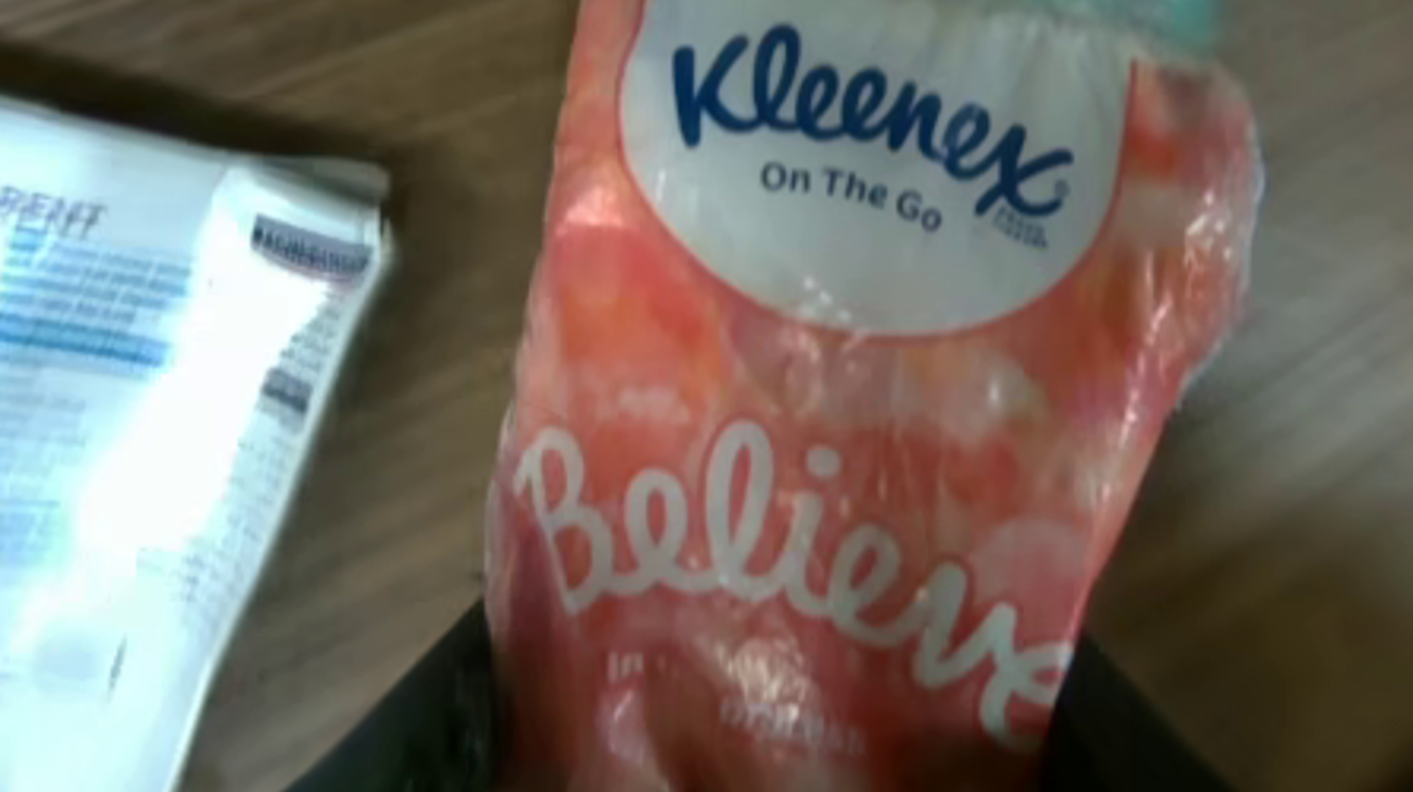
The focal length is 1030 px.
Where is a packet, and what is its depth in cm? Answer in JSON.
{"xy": [891, 264], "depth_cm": 7.5}
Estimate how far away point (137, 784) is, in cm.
15.2
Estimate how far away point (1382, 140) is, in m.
0.220
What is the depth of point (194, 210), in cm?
13.6
